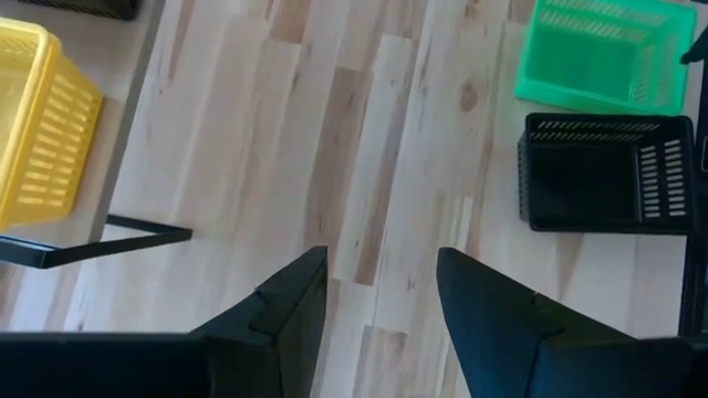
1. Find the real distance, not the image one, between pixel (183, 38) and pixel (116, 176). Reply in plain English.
Approximately 23.5 cm.
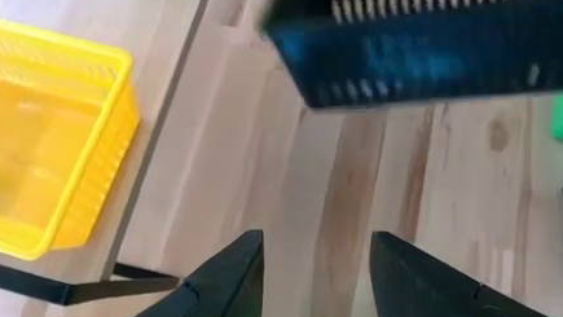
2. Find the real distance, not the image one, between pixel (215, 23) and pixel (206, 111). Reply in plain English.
Approximately 11.0 cm.
